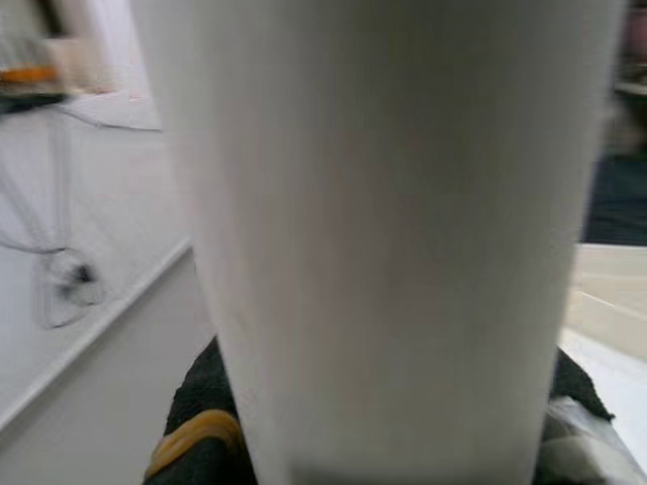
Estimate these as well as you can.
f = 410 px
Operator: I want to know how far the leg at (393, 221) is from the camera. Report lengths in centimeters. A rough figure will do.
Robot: 5 cm or so.
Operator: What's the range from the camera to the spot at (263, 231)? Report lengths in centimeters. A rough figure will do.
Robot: Looks like 5 cm.
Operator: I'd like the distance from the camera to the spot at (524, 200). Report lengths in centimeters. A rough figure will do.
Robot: I'd estimate 5 cm.
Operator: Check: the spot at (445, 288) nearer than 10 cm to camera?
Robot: Yes.
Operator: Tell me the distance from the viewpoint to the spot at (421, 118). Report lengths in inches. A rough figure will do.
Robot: About 2 in from the camera.
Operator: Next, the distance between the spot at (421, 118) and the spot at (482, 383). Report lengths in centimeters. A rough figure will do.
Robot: Around 4 cm, point to point.
